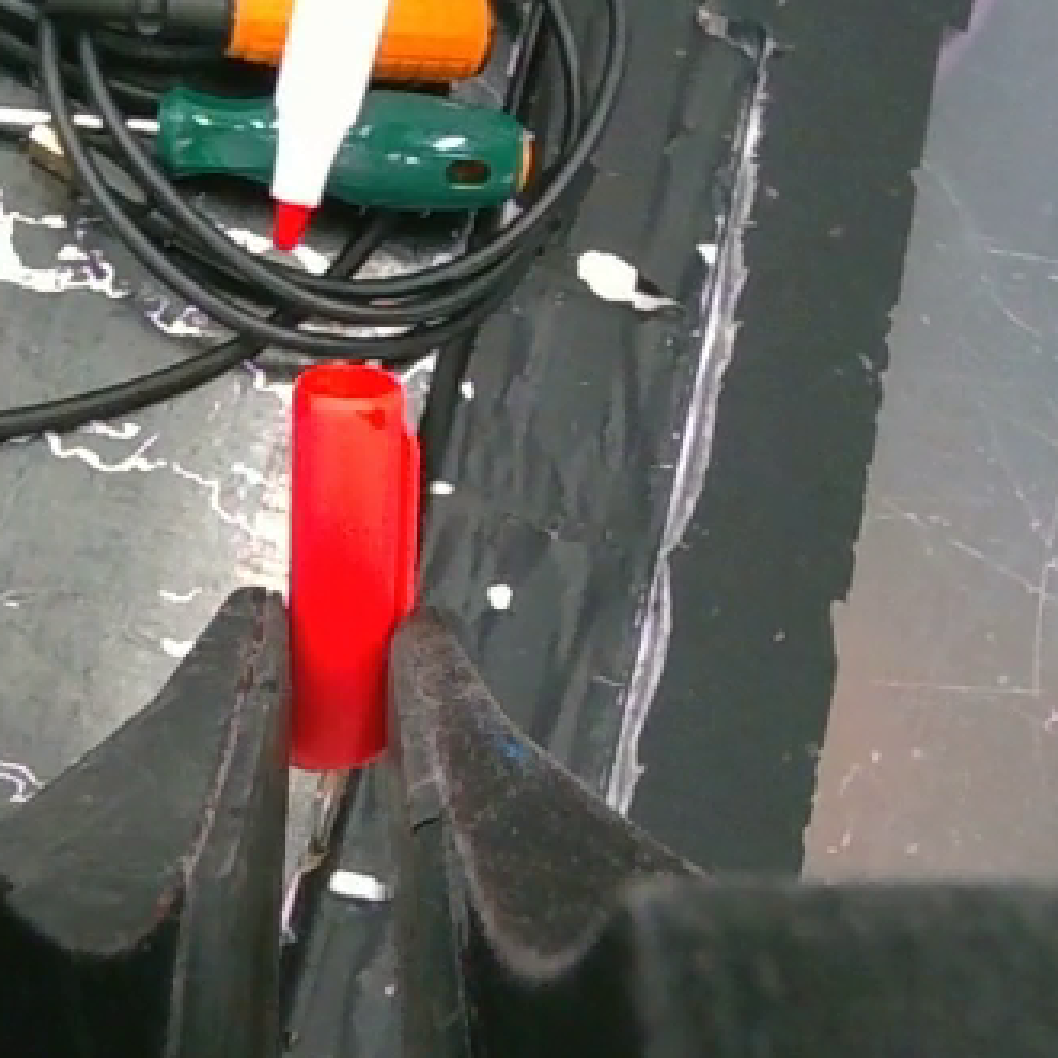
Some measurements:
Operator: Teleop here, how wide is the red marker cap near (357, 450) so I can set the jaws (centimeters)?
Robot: 1.2
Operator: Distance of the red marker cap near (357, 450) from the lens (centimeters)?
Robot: 13.4
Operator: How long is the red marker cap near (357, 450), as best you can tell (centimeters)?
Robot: 4.1
